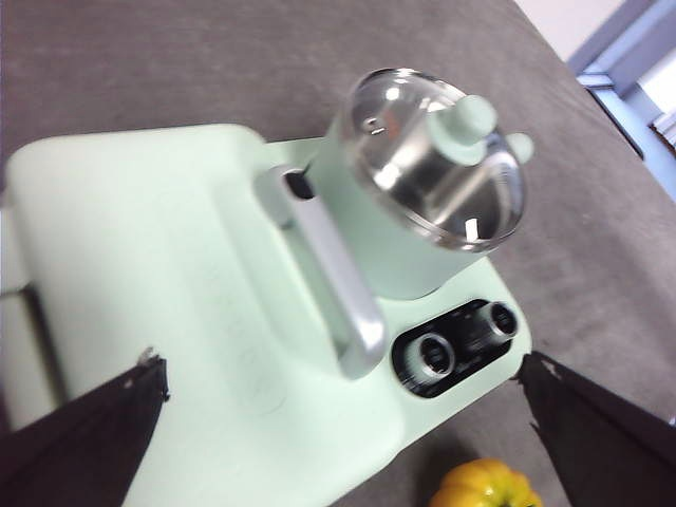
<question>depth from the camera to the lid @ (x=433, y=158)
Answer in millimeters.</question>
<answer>approximately 324 millimeters</answer>
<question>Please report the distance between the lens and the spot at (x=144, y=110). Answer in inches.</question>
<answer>approximately 17 inches</answer>
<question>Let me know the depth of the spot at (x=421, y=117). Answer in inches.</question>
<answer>approximately 13 inches</answer>
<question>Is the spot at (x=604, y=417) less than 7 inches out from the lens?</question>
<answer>yes</answer>
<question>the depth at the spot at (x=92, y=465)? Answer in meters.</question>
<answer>approximately 0.09 meters</answer>
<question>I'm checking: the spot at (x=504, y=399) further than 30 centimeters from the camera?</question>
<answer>yes</answer>
